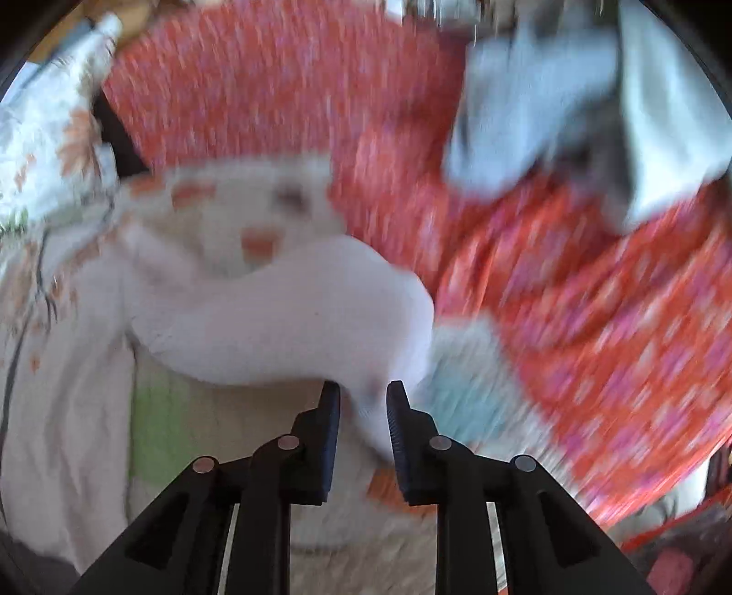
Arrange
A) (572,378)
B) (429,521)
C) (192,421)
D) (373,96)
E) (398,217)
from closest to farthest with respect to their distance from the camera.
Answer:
(429,521) → (192,421) → (572,378) → (398,217) → (373,96)

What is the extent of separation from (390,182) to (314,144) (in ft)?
0.765

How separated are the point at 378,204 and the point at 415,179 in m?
0.078

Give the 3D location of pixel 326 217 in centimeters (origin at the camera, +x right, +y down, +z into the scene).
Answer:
(-4.8, -13.1, 36.3)

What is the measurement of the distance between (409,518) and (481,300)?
0.224 m

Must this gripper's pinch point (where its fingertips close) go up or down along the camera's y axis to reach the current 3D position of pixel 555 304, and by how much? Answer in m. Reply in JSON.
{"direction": "up", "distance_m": 0.047}

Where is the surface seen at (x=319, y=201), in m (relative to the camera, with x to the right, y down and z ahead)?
(-0.062, -0.163, 0.378)

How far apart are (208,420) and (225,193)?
0.314m

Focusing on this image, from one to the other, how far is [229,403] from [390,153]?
42.2cm

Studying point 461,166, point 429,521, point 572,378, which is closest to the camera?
point 429,521

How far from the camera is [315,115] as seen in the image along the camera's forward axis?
0.437 metres

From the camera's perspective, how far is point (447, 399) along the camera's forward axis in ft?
0.766

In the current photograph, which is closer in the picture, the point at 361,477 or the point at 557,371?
the point at 361,477

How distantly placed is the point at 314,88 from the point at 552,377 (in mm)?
573

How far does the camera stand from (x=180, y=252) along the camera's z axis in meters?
0.267

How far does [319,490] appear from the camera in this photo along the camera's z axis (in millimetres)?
63

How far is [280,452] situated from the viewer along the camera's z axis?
7.1cm

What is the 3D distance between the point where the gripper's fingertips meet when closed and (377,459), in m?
0.092

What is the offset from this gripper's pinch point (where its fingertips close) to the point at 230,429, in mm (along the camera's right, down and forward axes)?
(-102, 52, 58)

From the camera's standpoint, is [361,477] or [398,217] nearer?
[361,477]

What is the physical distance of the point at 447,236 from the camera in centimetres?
33.0

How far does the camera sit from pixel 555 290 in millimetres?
231

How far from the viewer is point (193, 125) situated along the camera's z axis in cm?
37.3

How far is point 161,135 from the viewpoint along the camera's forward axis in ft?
1.182

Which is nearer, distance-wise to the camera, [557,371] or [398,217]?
[557,371]

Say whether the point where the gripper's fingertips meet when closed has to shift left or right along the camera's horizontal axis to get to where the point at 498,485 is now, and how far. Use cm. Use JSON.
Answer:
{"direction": "right", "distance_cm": 3.8}

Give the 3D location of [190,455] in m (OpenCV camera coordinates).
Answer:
(-0.129, 0.106, 0.163)
